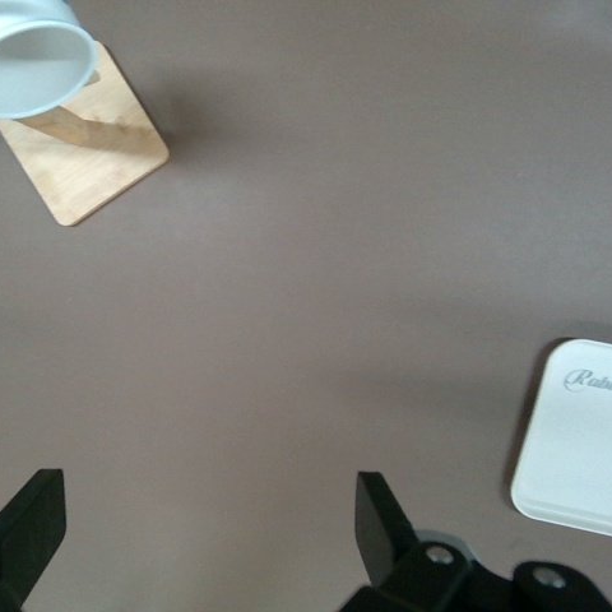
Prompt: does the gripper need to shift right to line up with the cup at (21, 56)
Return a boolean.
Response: false

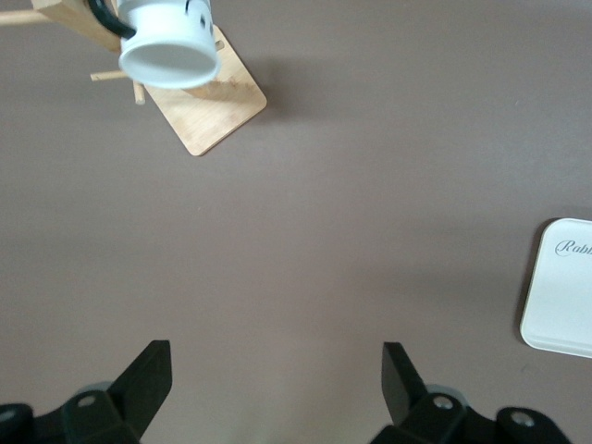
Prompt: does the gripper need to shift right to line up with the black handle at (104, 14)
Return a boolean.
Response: false

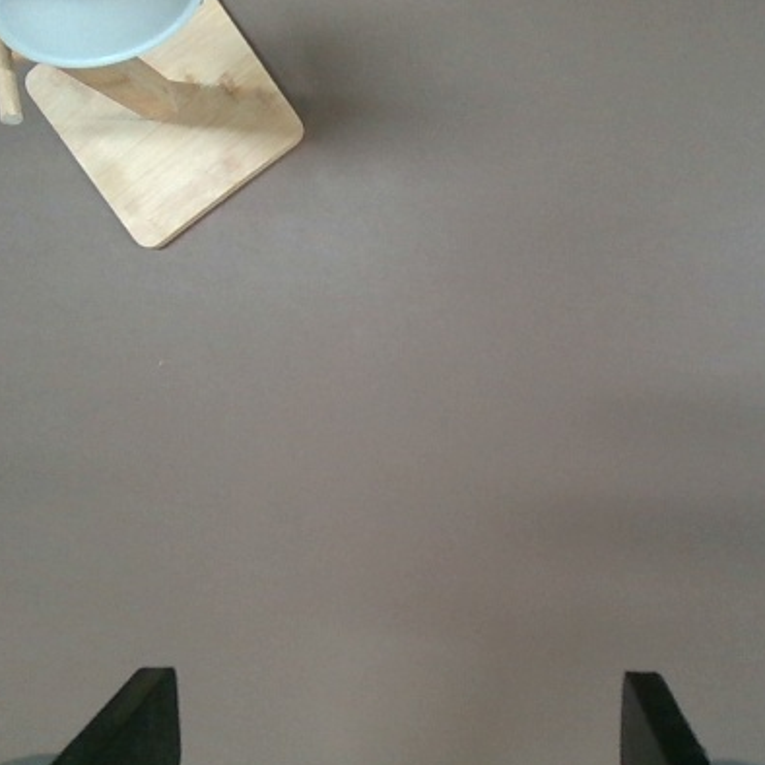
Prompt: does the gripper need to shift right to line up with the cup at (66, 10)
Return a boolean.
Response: false

